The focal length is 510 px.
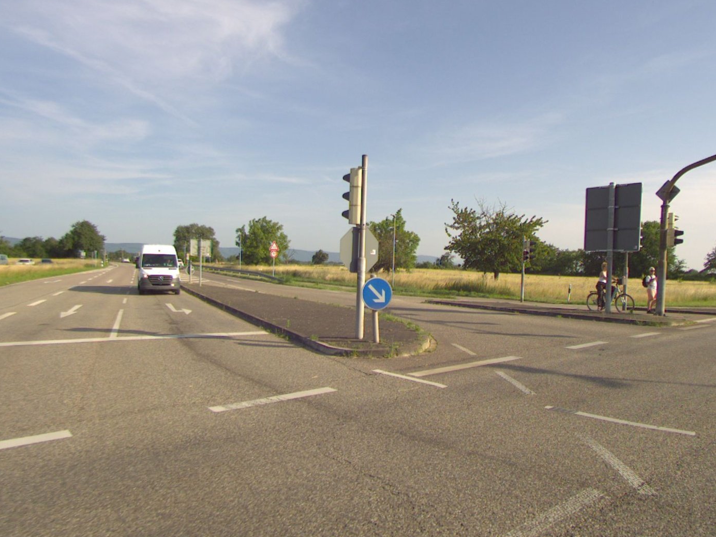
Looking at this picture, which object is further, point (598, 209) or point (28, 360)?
point (598, 209)

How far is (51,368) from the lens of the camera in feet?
25.1

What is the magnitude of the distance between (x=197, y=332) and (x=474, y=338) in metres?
6.36

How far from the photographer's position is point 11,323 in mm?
13751

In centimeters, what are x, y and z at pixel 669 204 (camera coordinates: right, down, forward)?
(1050, -208, 1719)

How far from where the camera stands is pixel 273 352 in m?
9.47

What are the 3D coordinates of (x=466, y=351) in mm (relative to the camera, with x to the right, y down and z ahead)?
(2056, 1493, 9624)

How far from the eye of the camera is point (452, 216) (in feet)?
163

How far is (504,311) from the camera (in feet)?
62.2

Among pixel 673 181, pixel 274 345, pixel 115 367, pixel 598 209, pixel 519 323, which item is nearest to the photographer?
pixel 115 367

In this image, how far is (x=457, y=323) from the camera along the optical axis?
48.5 ft

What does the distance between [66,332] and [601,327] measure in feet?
44.5

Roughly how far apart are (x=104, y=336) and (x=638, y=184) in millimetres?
16782

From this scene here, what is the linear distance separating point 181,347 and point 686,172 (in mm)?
16590

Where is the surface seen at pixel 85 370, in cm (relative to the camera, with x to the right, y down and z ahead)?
(-400, 144, 757)

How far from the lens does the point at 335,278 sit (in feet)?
146

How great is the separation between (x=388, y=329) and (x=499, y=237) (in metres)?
35.1

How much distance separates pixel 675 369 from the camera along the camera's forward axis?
26.6ft

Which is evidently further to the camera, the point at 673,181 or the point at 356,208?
the point at 673,181

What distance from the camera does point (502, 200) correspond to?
47958 millimetres

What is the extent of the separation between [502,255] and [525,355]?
3809 centimetres

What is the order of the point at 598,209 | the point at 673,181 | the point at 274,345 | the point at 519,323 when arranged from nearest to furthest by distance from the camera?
the point at 274,345 → the point at 519,323 → the point at 673,181 → the point at 598,209

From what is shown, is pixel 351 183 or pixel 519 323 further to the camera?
pixel 519 323
